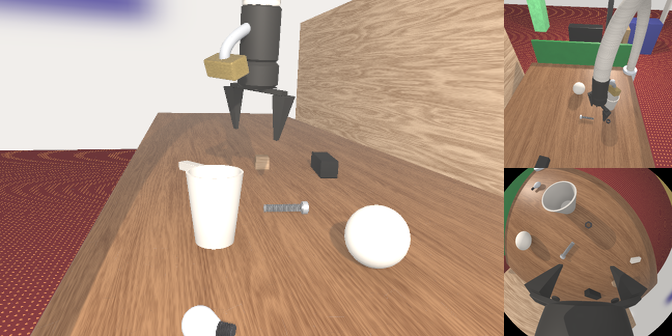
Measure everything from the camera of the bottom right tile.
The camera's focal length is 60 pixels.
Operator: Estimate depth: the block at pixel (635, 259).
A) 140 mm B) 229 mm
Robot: B
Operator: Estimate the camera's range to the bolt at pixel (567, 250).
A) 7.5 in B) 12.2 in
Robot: A
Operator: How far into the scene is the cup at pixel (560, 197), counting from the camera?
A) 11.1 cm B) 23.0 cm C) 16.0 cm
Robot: A
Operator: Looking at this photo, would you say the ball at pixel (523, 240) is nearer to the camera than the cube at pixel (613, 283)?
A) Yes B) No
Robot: A
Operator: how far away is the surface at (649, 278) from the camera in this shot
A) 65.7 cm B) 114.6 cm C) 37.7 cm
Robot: C
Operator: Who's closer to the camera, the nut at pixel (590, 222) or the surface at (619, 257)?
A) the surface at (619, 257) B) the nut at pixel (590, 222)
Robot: B
